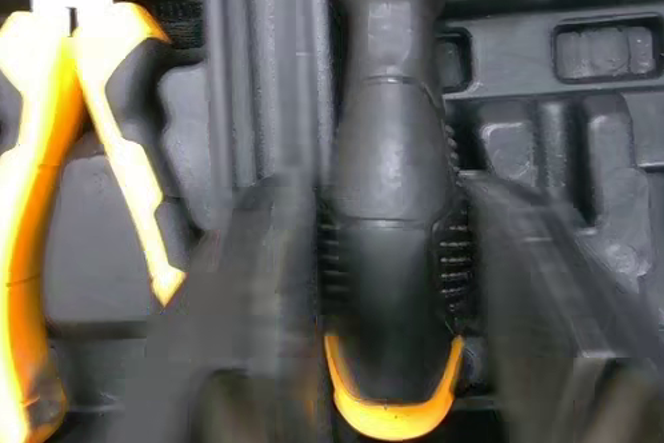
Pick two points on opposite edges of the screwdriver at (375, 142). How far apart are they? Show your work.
Physical span: about 1.9 cm
Endpoints: (336, 143), (449, 142)
Apparent span = sqrt((449 - 336)^2 + (143 - 142)^2) = 113 px
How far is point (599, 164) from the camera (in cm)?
10.4
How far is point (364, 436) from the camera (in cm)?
9.3
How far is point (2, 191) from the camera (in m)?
0.114
